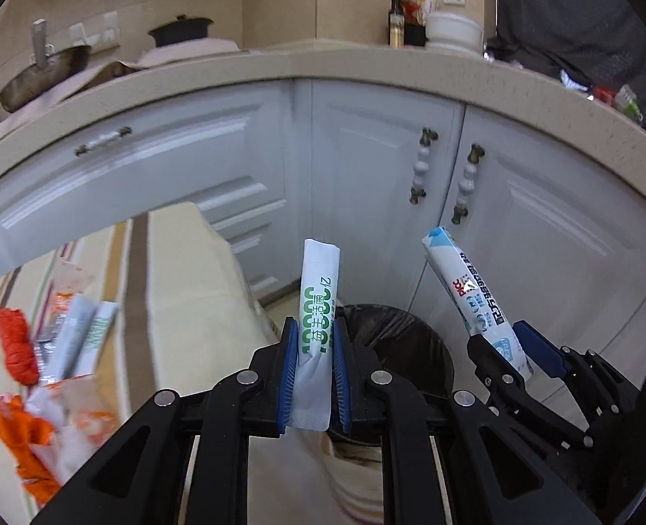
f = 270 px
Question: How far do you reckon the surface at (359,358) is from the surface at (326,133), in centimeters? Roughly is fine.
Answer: 53 centimeters.

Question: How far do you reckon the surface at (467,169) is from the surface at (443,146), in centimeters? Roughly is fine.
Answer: 6 centimeters.

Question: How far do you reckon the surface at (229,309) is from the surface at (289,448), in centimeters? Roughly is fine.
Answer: 13 centimeters.

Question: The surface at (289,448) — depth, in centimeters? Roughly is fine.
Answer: 14 centimeters.

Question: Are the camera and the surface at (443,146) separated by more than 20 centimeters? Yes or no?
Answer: Yes.

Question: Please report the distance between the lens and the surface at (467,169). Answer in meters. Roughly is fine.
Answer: 0.29 meters.

